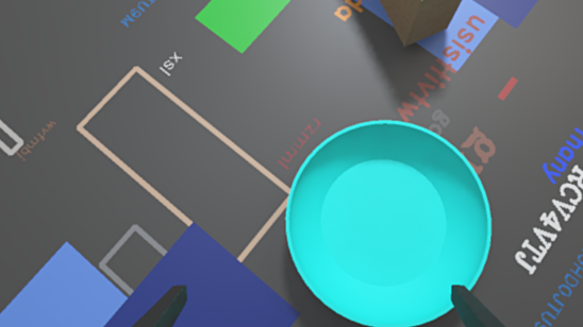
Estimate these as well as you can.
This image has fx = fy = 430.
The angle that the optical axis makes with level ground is 78°.
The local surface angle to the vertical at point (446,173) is 44°.
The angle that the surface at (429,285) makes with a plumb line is 48°.
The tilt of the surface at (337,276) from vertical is 49°.
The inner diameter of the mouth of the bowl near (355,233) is 8.7 centimetres.
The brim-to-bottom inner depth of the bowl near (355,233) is 1.7 centimetres.
